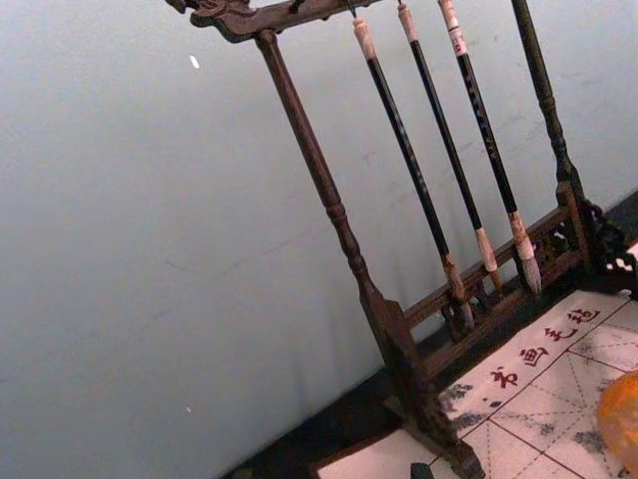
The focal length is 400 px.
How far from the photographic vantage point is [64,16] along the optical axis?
11.79 inches

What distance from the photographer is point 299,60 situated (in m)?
0.365

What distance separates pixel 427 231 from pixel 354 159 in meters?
0.116

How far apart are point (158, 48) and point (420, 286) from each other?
340 mm

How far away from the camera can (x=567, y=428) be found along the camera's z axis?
0.221m

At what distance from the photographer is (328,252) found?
1.306 feet

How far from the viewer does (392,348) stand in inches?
9.28

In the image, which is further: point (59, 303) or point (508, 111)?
point (508, 111)

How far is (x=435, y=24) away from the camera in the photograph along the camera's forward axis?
16.07 inches

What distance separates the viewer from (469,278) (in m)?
0.291

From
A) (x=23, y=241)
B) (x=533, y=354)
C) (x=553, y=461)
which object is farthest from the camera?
(x=23, y=241)

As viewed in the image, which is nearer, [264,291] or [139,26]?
[139,26]

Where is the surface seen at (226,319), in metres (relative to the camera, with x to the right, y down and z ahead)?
(-0.086, 0.074, 0.374)

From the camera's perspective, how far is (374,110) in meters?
0.398

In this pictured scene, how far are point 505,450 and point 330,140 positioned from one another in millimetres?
284

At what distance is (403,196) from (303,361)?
7.79 inches

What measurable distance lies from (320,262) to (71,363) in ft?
0.758

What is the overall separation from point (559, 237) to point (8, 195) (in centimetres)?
44.6

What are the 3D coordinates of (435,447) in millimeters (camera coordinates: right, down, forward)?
(72, 129, 248)

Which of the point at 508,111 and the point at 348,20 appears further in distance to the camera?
the point at 508,111

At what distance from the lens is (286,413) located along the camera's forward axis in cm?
40.7

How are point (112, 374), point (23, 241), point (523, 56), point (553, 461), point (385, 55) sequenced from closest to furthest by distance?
1. point (553, 461)
2. point (23, 241)
3. point (112, 374)
4. point (385, 55)
5. point (523, 56)

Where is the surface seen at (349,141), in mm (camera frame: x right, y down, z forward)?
(30, -96, 393)
